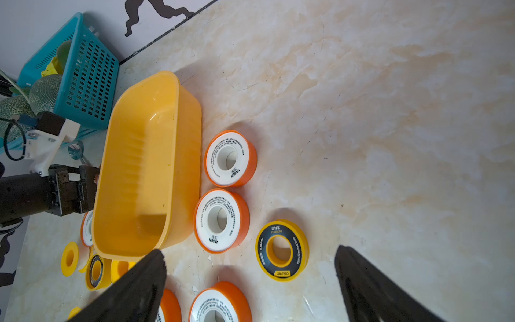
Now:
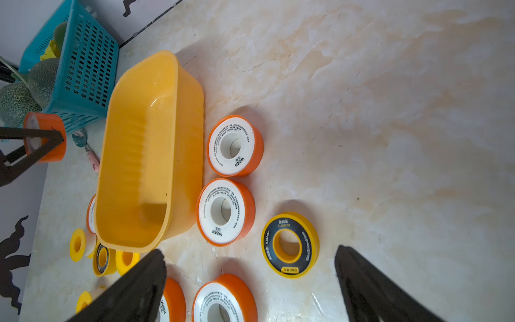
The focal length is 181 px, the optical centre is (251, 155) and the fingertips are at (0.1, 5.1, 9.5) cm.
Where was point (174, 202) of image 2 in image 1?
[173, 211]
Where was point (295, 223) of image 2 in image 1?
[286, 229]
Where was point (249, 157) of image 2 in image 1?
[244, 169]
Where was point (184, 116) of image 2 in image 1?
[184, 130]
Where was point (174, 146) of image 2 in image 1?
[174, 158]
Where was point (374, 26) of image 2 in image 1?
[352, 55]
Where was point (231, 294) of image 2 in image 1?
[227, 300]
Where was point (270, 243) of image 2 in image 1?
[264, 249]
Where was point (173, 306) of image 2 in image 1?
[169, 316]
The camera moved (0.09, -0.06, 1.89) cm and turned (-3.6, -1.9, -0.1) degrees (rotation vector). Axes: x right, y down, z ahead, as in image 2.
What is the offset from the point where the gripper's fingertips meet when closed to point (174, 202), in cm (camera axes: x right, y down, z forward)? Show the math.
In image 1: (173, 211)
Lens distortion: small
With the camera's turn undone = (173, 211) rotated by (3.6, 1.9, 0.1) degrees = (181, 198)
Parallax in x = 181 - 174 = 7 px, too small to triangulate
Depth ~ 20.6 cm
Right of the camera ~ -8.8 cm
Down from the camera ~ 5.0 cm
From the fingertips = (right, down, depth) - fingertips = (-8.8, 5.0, 20.6) - (0.1, 5.1, 9.5) = (-8.9, -0.1, 11.1) cm
Between the fingers? no
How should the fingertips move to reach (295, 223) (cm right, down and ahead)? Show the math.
In image 1: (286, 229)
Lens distortion: small
With the camera's turn undone = (286, 229) rotated by (3.6, 1.9, 0.1) degrees = (291, 217)
Parallax in y = 217 - 223 = -6 px, too small to triangulate
Depth ~ 17.8 cm
Right of the camera ~ 4.3 cm
Down from the camera ~ 6.2 cm
From the fingertips = (right, down, depth) - fingertips = (4.3, 6.2, 17.8) - (0.1, 5.1, 9.5) = (4.2, 1.1, 8.3) cm
Between the fingers? no
